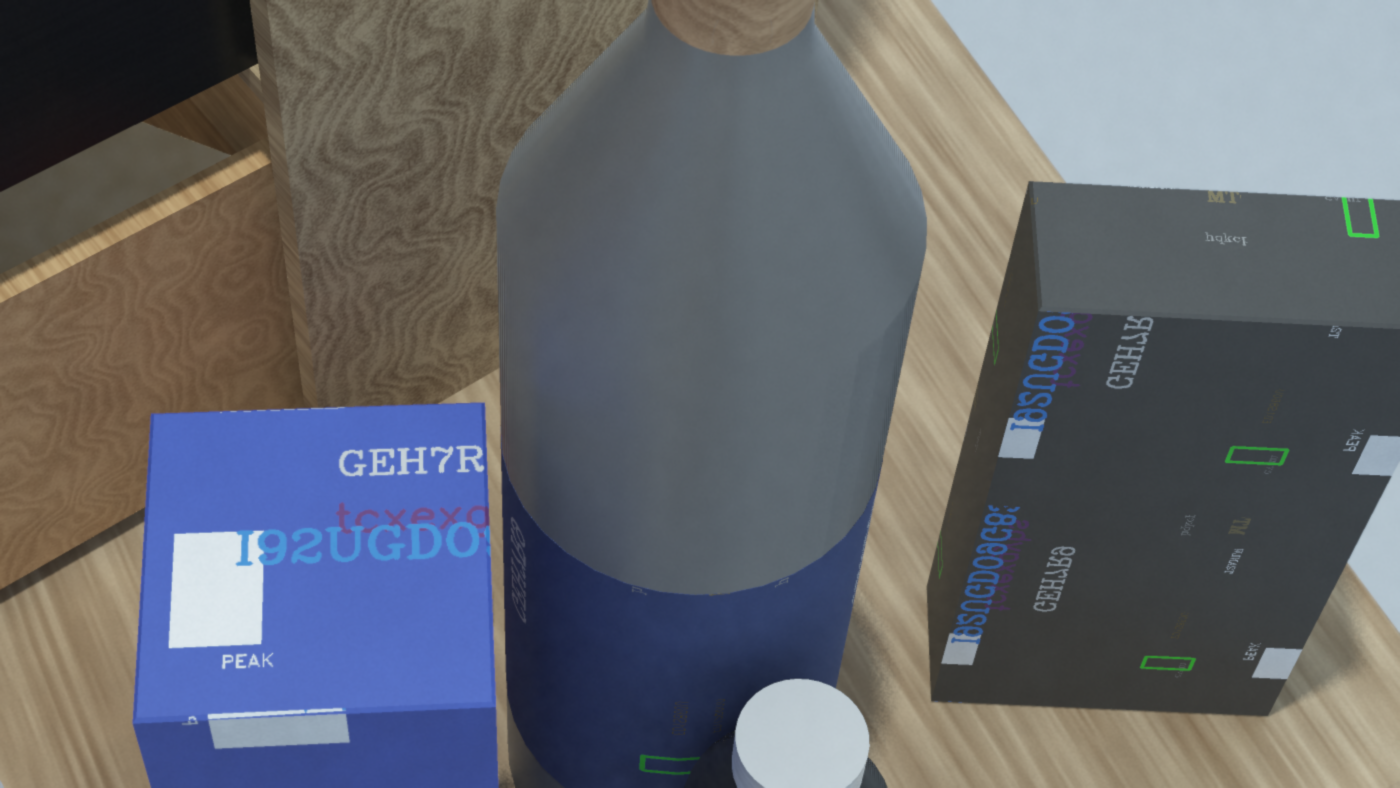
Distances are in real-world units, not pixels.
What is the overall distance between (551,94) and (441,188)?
40mm

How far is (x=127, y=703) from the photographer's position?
0.685 m

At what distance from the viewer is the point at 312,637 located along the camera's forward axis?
1.551 ft

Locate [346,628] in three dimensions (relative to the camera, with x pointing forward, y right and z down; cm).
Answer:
(47.4, -6.9, 4.5)

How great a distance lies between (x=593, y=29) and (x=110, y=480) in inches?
7.37

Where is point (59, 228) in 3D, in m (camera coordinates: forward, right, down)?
(0.738, -0.193, -0.050)

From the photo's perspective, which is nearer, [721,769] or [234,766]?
[234,766]

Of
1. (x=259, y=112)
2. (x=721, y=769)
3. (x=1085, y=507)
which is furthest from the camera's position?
(x=259, y=112)

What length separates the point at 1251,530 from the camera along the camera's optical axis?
0.621 meters

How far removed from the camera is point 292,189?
62.9 cm

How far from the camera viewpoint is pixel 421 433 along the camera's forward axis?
19.74 inches

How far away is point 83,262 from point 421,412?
6.13 inches

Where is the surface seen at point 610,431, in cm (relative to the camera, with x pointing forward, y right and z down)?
(49.3, -1.8, 0.8)

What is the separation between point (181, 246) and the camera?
64.0 cm

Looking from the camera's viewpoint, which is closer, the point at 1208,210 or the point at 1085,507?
the point at 1208,210

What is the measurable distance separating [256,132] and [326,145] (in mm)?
144

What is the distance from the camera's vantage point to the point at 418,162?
0.656 meters

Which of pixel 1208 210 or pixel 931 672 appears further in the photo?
pixel 931 672

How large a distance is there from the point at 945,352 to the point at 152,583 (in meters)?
0.351

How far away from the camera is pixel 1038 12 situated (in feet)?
6.342

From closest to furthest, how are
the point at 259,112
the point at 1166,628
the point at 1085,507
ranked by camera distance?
the point at 1085,507
the point at 1166,628
the point at 259,112

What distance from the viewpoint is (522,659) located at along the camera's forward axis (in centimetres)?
60.6

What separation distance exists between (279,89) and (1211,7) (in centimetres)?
146.0
